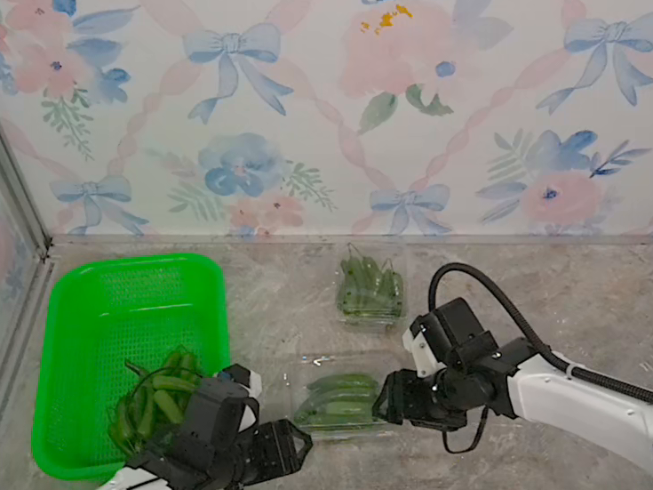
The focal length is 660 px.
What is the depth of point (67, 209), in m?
1.213
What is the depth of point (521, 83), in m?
1.023
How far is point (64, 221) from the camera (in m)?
1.241
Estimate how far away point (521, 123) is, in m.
1.074
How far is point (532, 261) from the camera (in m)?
1.208
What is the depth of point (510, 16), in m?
0.942
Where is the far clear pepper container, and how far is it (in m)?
(371, 294), 1.112 m
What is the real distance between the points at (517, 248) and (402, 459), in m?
0.490
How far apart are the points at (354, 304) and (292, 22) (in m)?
0.441
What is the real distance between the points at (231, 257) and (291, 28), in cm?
42.2
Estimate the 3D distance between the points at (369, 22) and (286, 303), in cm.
46.3
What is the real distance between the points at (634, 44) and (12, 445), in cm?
108.8
